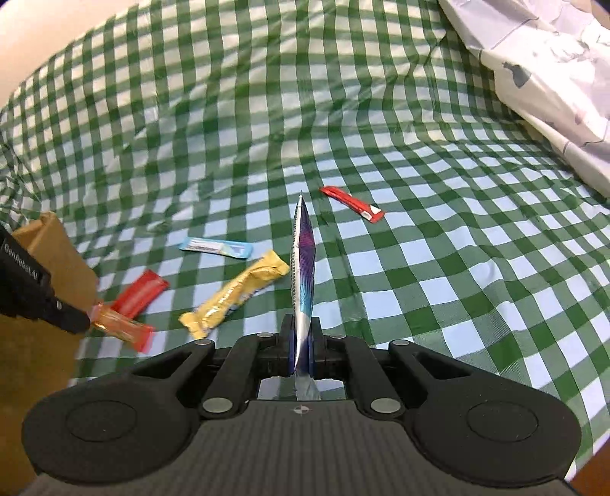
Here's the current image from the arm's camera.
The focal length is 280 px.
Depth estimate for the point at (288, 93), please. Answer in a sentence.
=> Along the camera's viewing axis, the point at (288, 93) is 0.458 meters out.
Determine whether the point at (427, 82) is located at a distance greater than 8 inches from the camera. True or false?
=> True.
